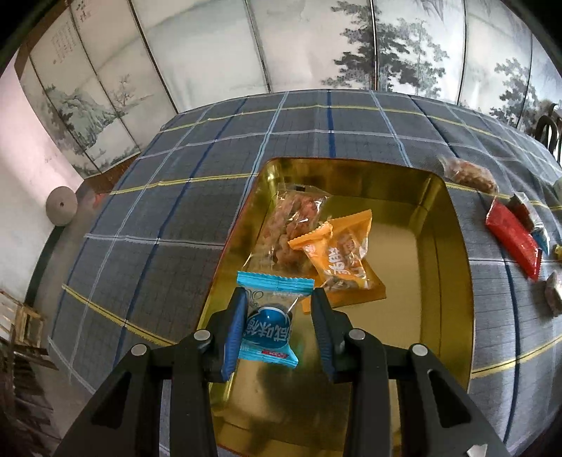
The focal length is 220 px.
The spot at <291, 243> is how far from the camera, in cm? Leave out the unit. 16.1
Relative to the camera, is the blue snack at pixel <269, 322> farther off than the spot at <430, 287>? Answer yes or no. No.
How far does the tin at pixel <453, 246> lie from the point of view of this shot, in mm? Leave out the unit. 130
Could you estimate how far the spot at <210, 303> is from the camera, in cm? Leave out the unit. 13.6
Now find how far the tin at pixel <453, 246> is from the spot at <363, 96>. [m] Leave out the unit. 0.416
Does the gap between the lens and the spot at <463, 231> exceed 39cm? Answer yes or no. No.
